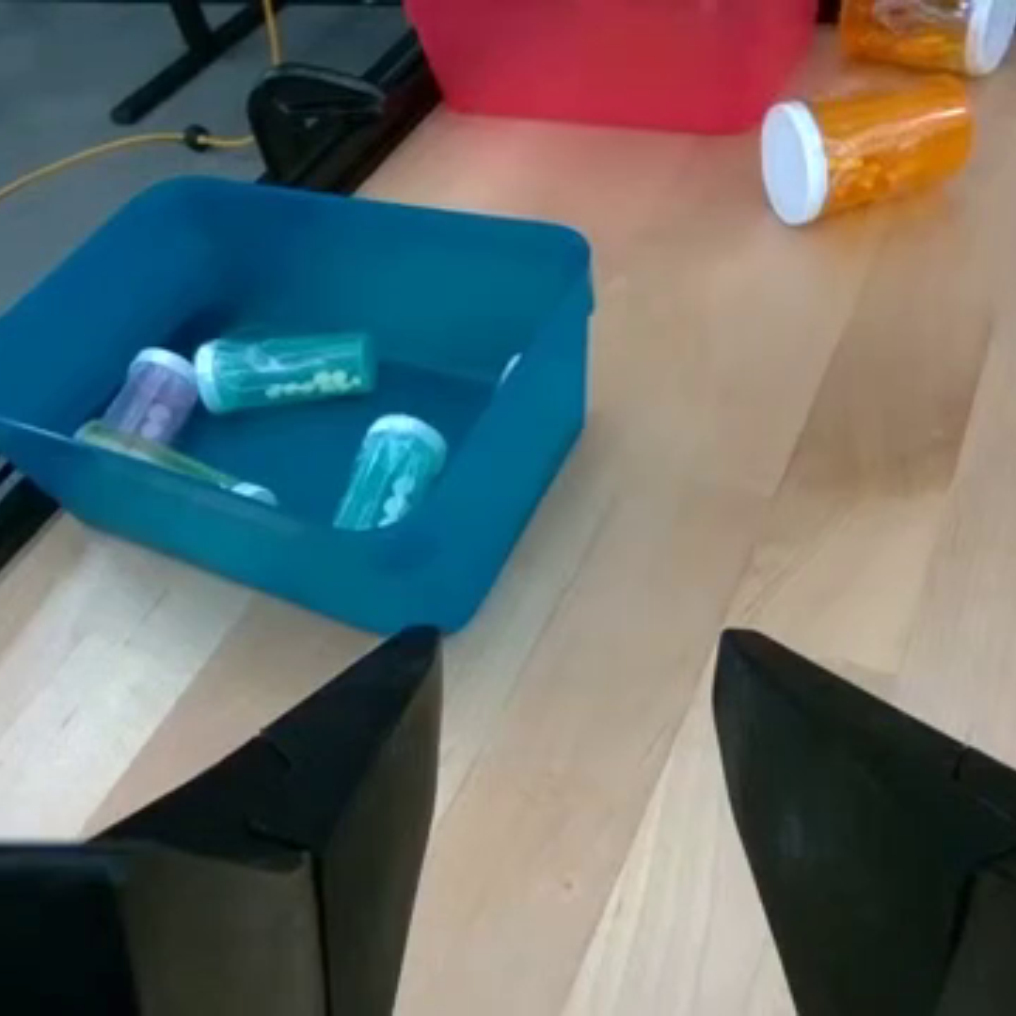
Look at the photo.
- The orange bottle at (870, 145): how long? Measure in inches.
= 3.1
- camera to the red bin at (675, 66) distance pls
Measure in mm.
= 397
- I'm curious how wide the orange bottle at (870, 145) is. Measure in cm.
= 3.9
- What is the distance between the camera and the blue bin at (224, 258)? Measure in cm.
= 36.0
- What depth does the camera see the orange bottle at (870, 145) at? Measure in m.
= 0.344
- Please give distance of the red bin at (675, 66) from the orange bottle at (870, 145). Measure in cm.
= 10.0
